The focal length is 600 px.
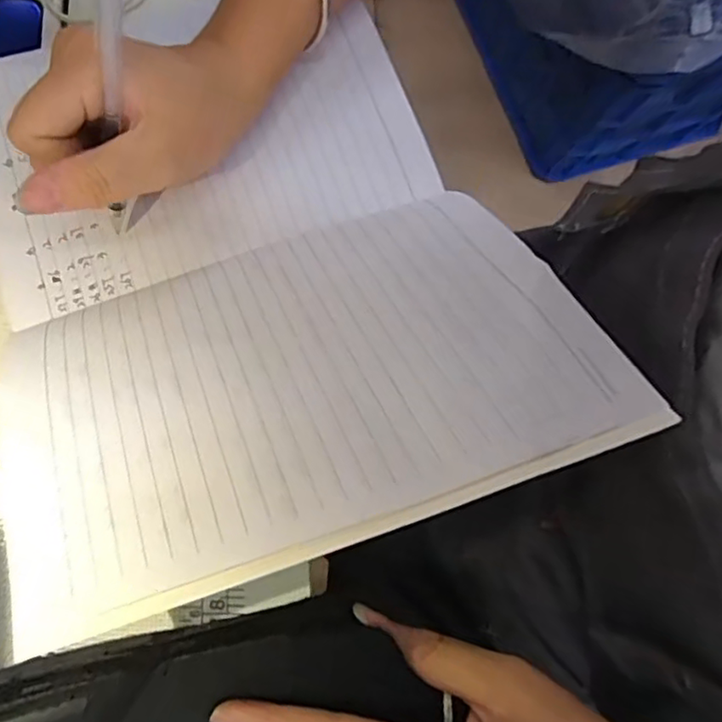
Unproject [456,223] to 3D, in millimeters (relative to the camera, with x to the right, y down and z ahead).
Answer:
(37, -59, 266)

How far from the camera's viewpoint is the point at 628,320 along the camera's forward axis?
25.0cm

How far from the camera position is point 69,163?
19.6 cm

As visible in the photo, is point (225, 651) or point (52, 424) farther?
point (225, 651)

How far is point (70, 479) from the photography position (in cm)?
18.9

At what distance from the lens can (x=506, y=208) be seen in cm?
109.7

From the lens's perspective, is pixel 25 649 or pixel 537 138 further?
pixel 537 138

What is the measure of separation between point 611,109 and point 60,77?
892mm

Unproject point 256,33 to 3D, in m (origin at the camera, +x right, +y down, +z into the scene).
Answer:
(-0.045, -0.141, 0.245)

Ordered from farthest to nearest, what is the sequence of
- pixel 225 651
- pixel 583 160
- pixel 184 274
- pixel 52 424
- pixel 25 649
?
1. pixel 583 160
2. pixel 184 274
3. pixel 225 651
4. pixel 52 424
5. pixel 25 649

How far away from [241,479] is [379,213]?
146 millimetres

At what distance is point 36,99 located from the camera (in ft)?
0.64

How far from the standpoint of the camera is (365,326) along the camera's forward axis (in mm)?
237

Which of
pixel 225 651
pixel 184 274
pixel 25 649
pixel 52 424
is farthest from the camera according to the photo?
pixel 184 274

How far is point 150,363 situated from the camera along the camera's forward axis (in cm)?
21.8

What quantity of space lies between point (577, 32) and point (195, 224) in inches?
29.54

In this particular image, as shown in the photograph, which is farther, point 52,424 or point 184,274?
point 184,274

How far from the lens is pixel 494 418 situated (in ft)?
0.68

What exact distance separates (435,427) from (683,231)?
0.11 metres

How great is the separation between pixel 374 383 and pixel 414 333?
0.089 ft

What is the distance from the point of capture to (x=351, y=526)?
0.18 meters

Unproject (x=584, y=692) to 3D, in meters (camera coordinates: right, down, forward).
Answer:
(0.113, 0.176, 0.367)

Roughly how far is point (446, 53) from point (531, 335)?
1.08 metres
